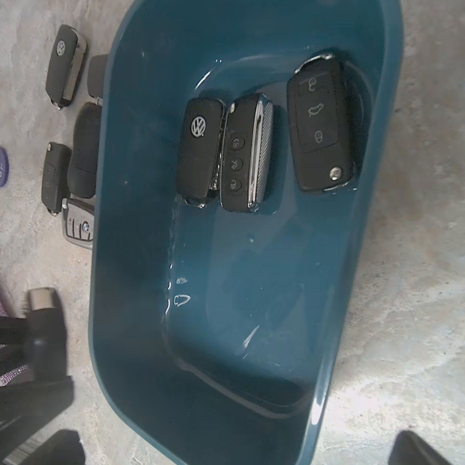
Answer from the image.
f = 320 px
If the camera were pointing due north, would the black flip key seen at <203, 120> be east or west of the black car key seen at <318, 114>?
1. west
2. east
Answer: 1
A vertical partition drawn in the image halfway between the black flip key seen at <203, 120> and the black car key seen at <318, 114> splits the picture in two. Which part holds the black flip key seen at <203, 120>: left or right?
1. left
2. right
Answer: 1
